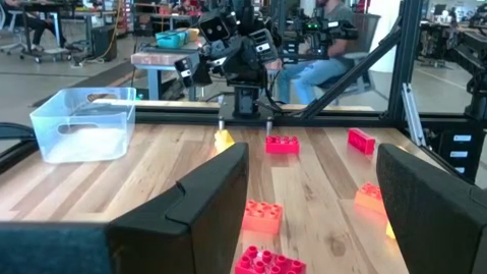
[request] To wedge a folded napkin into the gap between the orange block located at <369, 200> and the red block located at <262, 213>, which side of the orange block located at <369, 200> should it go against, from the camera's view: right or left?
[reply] left
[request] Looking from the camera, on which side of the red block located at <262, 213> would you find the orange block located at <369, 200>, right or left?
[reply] right
